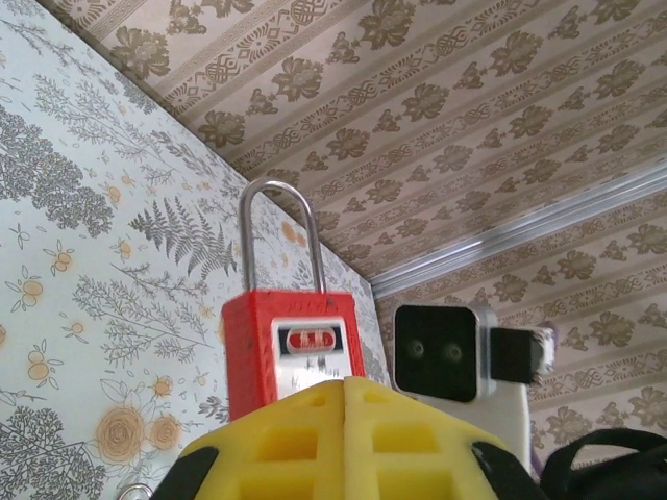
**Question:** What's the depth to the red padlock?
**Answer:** 0.113m

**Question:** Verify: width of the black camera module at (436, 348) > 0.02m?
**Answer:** yes

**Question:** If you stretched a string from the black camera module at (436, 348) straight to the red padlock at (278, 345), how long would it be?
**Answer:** 0.091m

